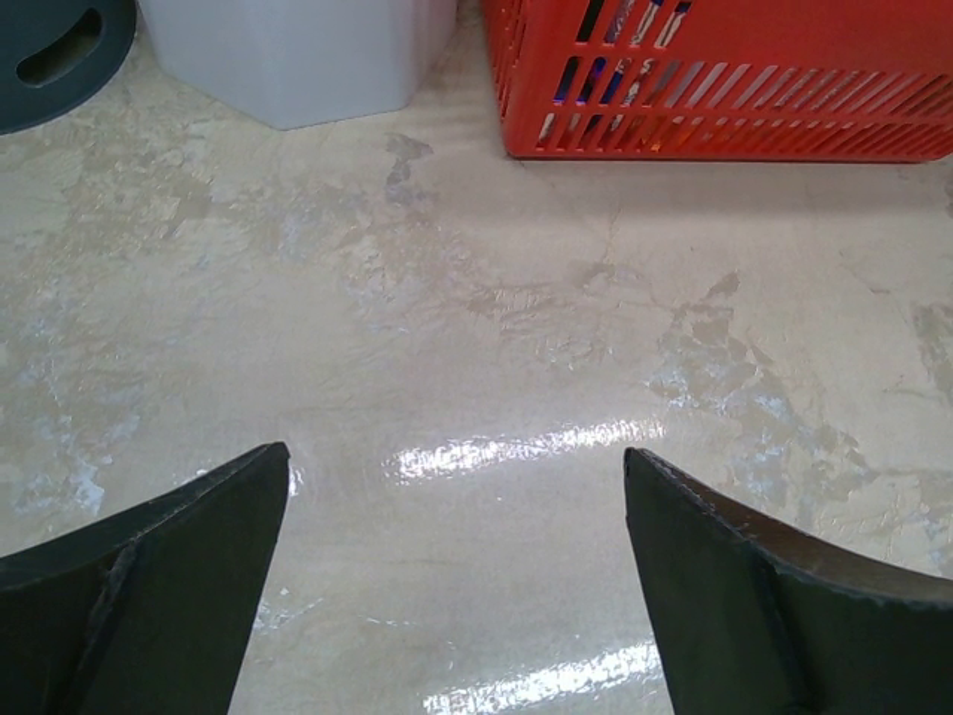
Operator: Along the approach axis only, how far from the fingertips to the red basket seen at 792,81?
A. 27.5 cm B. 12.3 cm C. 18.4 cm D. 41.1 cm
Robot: A.
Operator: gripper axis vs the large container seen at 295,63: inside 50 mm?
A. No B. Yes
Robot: A.
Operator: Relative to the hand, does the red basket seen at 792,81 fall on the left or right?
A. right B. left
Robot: A.
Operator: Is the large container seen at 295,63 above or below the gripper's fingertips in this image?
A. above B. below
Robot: A.
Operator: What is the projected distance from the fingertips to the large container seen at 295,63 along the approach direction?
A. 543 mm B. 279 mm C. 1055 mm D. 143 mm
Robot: B.
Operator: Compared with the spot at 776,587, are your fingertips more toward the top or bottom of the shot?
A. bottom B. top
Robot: B.
